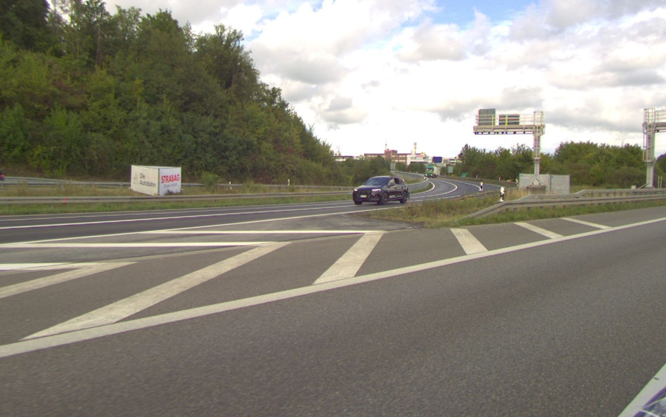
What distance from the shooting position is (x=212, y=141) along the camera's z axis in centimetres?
5473

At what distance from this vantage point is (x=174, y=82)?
5692 cm

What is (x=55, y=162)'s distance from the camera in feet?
128

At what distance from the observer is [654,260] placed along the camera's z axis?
9.69 m

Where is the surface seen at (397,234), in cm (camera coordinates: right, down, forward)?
(178, 70, 1361)

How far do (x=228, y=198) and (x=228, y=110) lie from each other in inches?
1328

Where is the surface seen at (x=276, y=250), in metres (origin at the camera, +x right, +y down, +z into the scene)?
(-1.26, 0.88, 10.21)

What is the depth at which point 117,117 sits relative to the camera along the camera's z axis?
45.9 m

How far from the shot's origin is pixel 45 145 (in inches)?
1520

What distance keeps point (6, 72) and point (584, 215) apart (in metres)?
50.1

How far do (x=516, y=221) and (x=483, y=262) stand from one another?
430 inches

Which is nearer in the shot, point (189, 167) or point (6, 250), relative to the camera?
point (6, 250)

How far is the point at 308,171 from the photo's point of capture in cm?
7312

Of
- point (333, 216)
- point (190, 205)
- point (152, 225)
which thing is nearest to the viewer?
point (152, 225)

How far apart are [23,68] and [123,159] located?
1187 centimetres

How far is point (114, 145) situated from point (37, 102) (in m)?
7.85

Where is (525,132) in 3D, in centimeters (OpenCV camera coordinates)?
(1757, -682, 4490)

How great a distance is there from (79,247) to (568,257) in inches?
404

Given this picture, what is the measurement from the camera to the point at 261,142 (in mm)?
66848

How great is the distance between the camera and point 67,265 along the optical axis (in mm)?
7885

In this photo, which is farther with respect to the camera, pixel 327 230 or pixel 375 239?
pixel 327 230

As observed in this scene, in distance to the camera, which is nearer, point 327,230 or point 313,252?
point 313,252

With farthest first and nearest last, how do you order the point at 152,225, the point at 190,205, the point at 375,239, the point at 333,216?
the point at 190,205 > the point at 333,216 > the point at 152,225 > the point at 375,239
